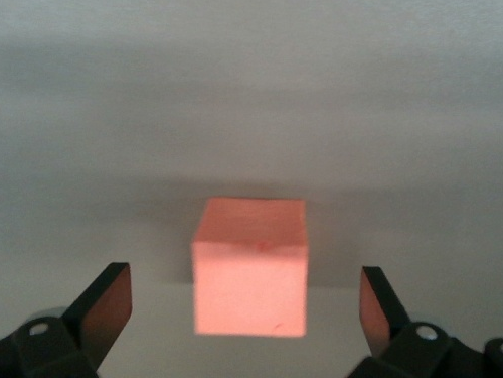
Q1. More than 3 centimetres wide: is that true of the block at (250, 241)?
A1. yes

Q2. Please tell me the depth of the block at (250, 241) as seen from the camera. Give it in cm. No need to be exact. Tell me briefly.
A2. 21 centimetres from the camera.

